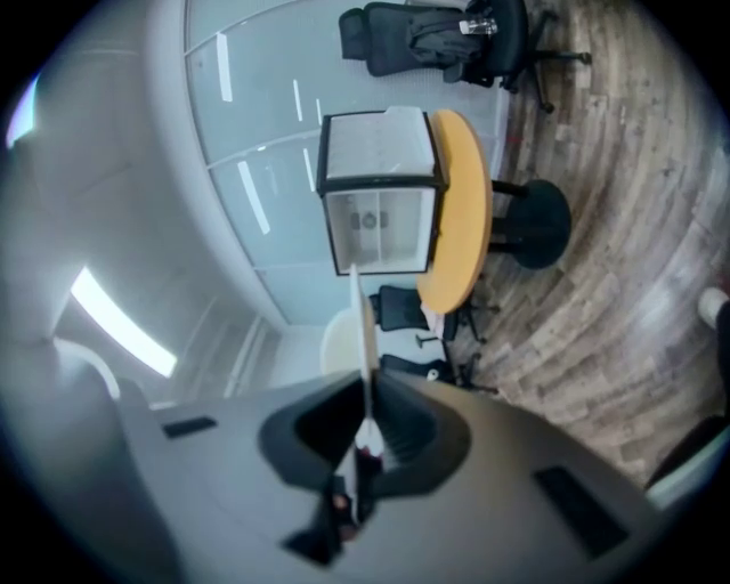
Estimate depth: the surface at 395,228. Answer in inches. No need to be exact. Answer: 35
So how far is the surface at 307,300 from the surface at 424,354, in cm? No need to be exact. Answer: 152
